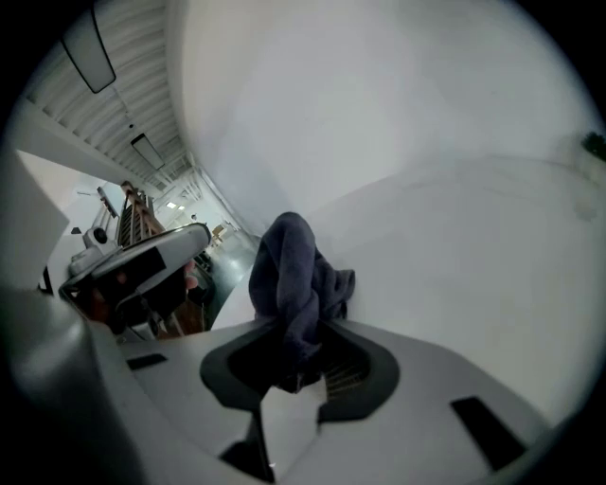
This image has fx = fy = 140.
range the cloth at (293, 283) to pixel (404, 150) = 411mm
